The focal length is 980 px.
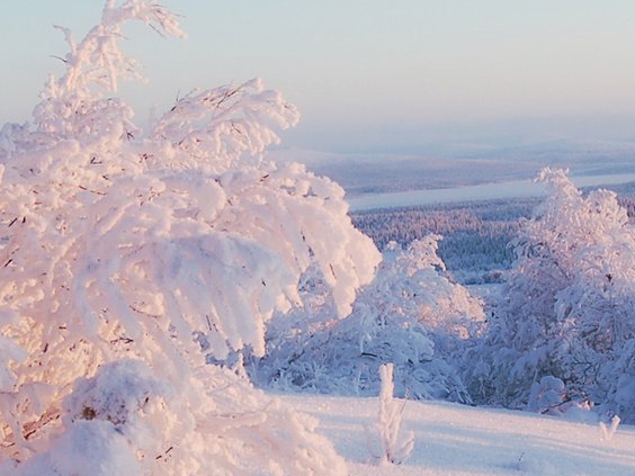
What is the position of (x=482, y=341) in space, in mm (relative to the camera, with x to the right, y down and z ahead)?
(3707, 2327, 21691)

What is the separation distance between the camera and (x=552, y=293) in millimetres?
20263

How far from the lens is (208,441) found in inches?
158

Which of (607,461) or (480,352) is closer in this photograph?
(607,461)

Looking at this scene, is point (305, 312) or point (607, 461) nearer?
point (607, 461)

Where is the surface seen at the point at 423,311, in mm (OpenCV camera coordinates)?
(2555, 1759, 23279)

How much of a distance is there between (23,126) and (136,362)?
122 centimetres

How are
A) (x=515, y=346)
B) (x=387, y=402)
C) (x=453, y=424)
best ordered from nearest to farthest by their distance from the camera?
(x=387, y=402) → (x=453, y=424) → (x=515, y=346)

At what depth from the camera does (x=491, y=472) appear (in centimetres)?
612

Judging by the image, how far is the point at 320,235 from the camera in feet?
11.6

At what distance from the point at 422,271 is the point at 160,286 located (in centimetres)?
1923

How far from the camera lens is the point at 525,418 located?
9075mm

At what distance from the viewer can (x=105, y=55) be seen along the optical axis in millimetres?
4610

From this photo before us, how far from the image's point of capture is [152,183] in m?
3.64

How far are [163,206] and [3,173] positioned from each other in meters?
0.72

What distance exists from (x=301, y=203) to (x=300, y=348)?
1777 cm

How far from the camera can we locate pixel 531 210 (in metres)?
21.2

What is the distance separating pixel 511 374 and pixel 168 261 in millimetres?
17546

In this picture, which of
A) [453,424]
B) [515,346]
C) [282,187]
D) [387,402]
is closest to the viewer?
[282,187]

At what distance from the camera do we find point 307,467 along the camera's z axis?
385cm

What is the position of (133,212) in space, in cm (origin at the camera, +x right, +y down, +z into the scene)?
(-65, -9, 358)

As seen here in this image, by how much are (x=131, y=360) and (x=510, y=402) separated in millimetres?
17956

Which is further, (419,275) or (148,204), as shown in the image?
(419,275)
